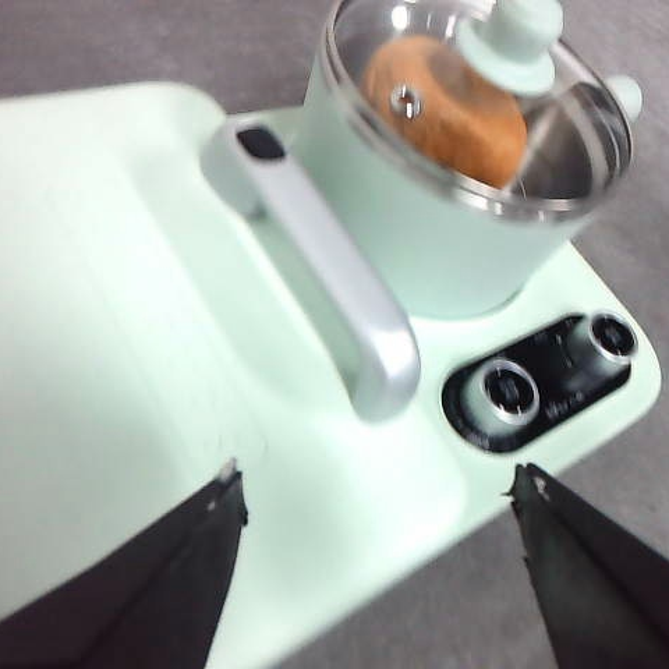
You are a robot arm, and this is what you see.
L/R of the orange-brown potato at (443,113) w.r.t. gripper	right
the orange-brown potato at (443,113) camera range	12 inches
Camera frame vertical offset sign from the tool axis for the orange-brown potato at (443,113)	up
